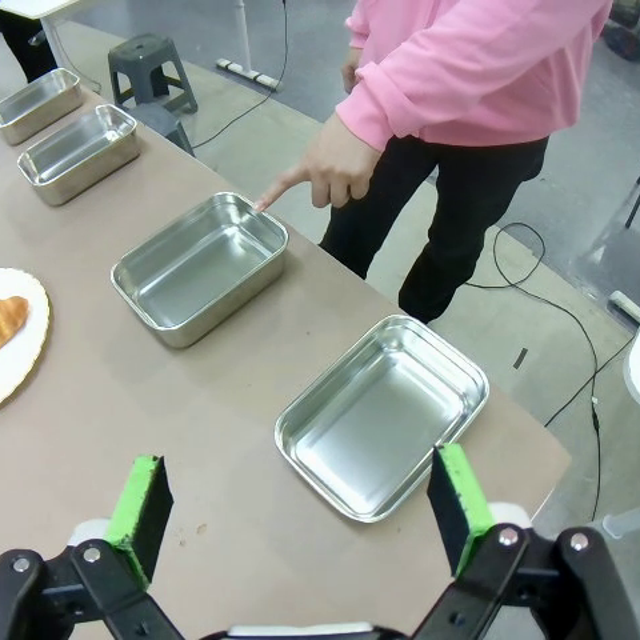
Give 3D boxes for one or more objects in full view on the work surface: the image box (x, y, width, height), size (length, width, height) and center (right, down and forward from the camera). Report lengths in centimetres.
1. silver metal tray: [275, 316, 214, 207]; [18.0, 13.1, 4.6]; [6.1, 9.1, 44.6] cm
2. silver metal tray: [112, 193, 176, 155]; [18.6, 13.9, 5.0]; [-13.0, -6.0, 53.7] cm

